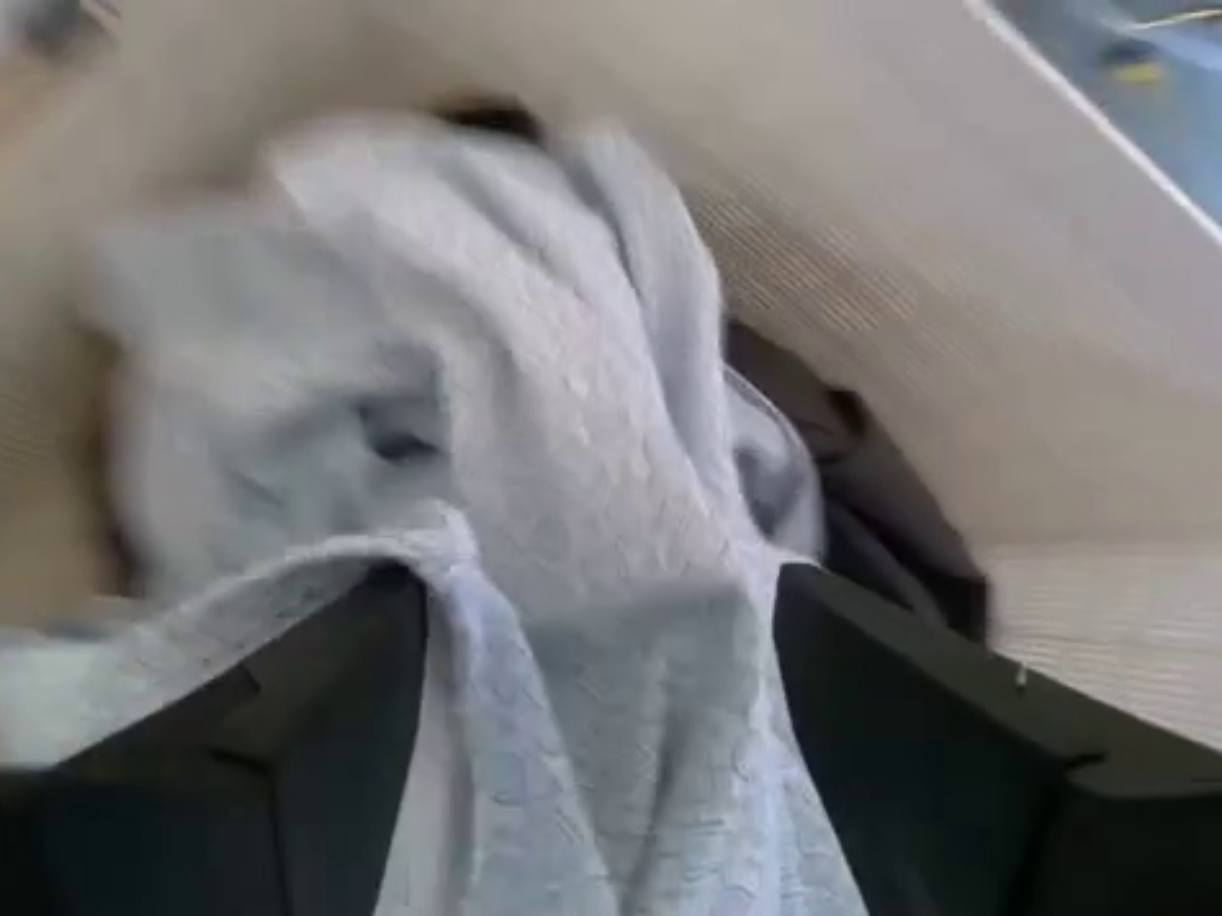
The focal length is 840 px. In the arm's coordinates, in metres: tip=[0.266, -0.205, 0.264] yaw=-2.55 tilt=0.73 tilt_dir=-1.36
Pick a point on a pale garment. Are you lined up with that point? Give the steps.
Pale garment: pixel (559, 515)
Where the gripper would land if lowered straight down: (546, 627)
Offset right in the picture ≈ 0.002 m
Offset up in the picture ≈ 0.018 m
Picture right, in the arm's axes = (cos(yaw), sin(yaw)) = (cos(-2.55), sin(-2.55)) = (-0.830, -0.558)
Picture up, in the arm's axes = (-sin(yaw), cos(yaw)) = (0.558, -0.830)
Move = offset right · picture right + offset up · picture up = 0.002 · (-0.830, -0.558) + 0.018 · (0.558, -0.830) = (0.008, -0.016) m
Goal = tip + move = (0.266, -0.205) + (0.008, -0.016) = (0.274, -0.221) m
Length of the move = √(0.008² + (-0.016)²) = 0.018 m
Lined up (within 0.02 m)? 0.018 < 0.02, so yes
